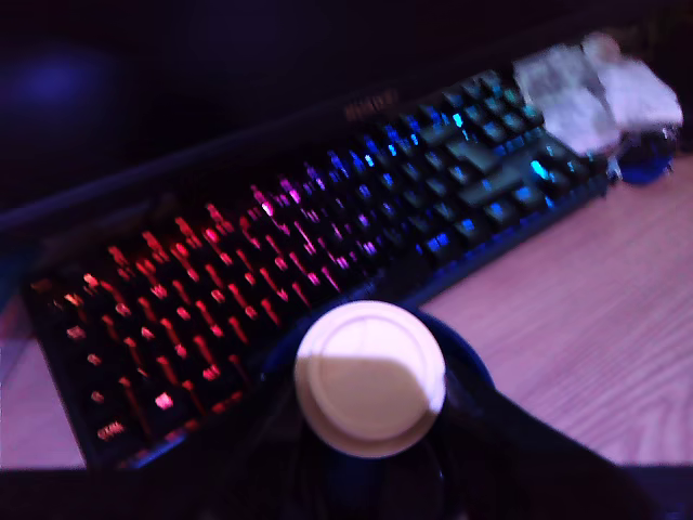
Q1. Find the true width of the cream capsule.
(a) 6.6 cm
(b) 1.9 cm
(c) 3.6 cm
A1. c

